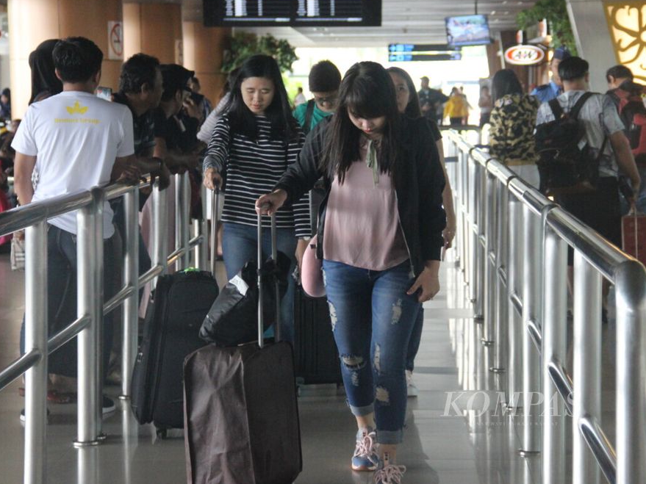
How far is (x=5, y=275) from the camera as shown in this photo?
29.2 ft

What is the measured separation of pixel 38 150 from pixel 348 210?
5.49ft

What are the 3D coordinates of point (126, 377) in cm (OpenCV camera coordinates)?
(-90, 62, 487)

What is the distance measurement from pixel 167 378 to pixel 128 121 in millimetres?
1142

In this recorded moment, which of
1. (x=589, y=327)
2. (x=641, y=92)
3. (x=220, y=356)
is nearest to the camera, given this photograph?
(x=589, y=327)

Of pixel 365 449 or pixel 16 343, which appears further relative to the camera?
pixel 16 343

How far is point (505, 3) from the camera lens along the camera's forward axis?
23.4 meters

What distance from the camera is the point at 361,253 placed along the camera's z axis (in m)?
3.33

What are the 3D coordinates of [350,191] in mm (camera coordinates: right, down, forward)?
(88, -160, 3353)

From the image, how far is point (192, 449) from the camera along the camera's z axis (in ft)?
10.5

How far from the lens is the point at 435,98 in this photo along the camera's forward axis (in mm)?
24799

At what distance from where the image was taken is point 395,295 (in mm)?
3310

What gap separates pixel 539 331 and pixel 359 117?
0.95 metres

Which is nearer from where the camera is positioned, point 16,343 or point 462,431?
point 462,431

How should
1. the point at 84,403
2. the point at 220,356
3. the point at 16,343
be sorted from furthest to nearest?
the point at 16,343 > the point at 84,403 > the point at 220,356

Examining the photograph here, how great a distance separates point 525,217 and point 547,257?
2.44 feet

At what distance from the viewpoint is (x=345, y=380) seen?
11.6 ft

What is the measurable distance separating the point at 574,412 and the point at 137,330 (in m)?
2.81

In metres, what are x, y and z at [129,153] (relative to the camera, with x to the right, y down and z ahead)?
(-0.83, -0.38, 4.58)

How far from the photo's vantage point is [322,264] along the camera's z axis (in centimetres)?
351

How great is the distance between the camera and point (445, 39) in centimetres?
3651

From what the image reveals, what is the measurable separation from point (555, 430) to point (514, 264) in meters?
1.31

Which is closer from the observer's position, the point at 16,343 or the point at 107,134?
the point at 107,134
